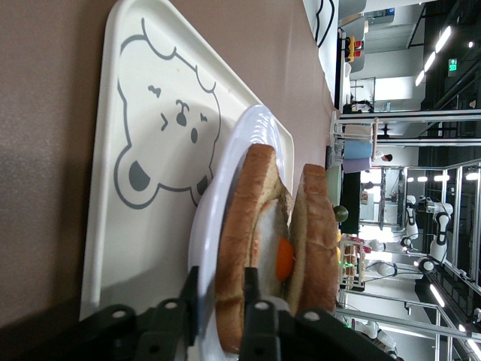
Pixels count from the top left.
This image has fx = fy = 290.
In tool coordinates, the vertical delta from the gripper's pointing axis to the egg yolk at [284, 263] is 1.0 cm up.
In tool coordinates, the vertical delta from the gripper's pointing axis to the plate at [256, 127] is 9.9 cm up.
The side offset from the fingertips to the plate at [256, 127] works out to 2.1 cm to the right.
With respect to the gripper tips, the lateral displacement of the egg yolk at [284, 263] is 3.6 cm to the right.
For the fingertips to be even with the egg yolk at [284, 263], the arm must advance 2.0 cm.
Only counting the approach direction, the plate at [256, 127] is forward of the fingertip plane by 6.5 cm.
